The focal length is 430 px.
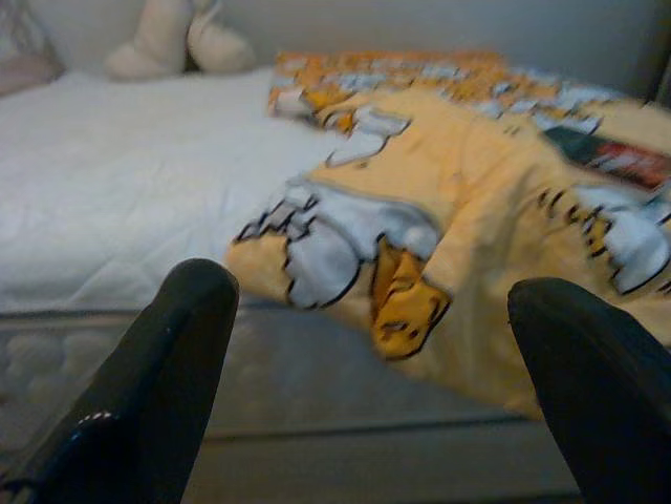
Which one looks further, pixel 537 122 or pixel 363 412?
pixel 537 122

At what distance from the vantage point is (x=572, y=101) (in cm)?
88.7

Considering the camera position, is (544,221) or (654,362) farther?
(544,221)

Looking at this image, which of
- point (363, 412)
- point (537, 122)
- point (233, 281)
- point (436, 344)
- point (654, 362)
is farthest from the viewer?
point (537, 122)

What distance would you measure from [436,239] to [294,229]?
0.525ft

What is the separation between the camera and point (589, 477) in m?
0.076

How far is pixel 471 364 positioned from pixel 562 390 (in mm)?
408

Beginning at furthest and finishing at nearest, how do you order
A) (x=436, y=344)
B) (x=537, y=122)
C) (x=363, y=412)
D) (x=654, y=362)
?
(x=537, y=122)
(x=363, y=412)
(x=436, y=344)
(x=654, y=362)

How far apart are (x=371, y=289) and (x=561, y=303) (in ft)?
1.268

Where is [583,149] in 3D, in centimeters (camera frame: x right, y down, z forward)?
(36.0, -15.1, 62.5)

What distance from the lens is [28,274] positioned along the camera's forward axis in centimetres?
49.0

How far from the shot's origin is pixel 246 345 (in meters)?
0.509

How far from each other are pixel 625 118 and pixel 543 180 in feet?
1.540

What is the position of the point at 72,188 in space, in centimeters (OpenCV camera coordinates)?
(-39.5, -9.5, 63.6)

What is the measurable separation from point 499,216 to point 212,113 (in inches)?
28.73

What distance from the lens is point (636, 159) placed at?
1.943 ft

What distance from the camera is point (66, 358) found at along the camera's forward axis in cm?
50.8

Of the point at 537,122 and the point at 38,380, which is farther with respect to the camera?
the point at 537,122

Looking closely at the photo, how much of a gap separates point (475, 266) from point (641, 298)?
0.205m

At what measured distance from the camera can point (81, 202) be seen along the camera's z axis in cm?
59.6

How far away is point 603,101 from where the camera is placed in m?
0.877

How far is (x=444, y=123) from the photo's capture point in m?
0.616

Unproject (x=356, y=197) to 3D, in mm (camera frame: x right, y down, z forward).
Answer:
(23, -66, 525)
